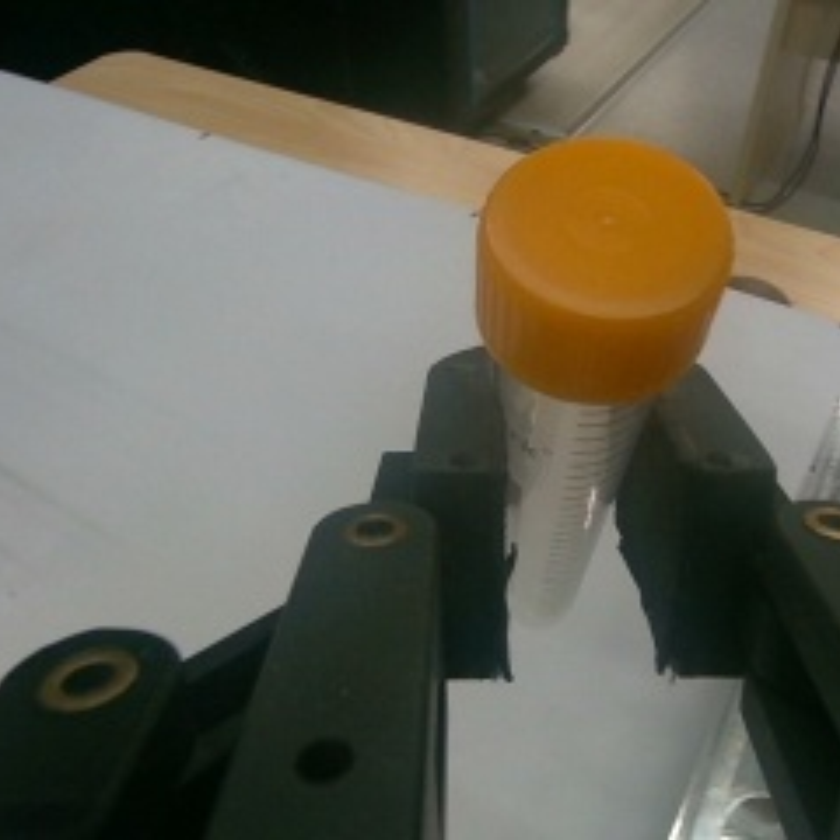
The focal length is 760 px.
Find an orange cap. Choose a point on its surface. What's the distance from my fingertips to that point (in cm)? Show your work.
Where the fingertips would meet: pixel (567, 464), depth ≈ 11.2 cm
Orange cap: pixel (603, 232), depth ≈ 6.3 cm
Ahead = object depth - fingertip depth = 6.3 - 11.2 = -4.9 cm
Right of the fingertips ≈ -0.1 cm
Down from the fingertips ≈ -2.2 cm
Total distance = √(ahead² + right² + down²) = √((-4.9)² + (-0.1)² + (-2.2)²) = 5.4 cm
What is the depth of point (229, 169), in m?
0.459
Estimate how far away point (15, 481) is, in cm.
30.4
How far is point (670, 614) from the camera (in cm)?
8.2
